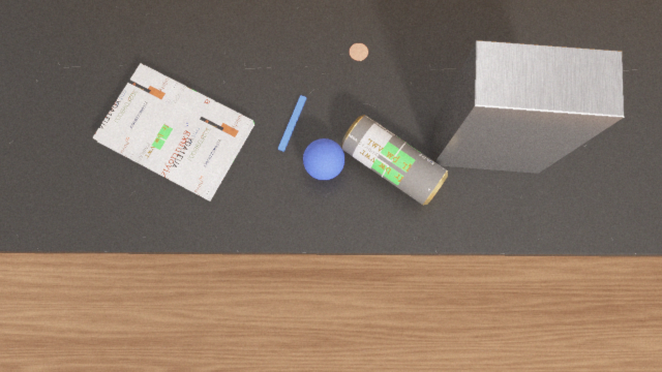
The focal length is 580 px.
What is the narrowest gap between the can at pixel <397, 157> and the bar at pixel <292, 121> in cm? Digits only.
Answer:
7.0
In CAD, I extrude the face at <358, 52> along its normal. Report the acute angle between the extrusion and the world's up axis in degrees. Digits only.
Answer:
0
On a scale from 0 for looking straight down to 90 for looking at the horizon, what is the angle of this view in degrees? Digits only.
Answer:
12
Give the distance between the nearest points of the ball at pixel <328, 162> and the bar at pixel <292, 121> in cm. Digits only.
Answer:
3.3
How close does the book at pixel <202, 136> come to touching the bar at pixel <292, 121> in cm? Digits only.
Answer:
4.3
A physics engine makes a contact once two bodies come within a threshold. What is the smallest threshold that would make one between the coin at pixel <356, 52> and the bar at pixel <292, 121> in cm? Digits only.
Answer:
8.6
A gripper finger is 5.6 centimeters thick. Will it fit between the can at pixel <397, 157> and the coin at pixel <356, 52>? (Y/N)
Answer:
Y
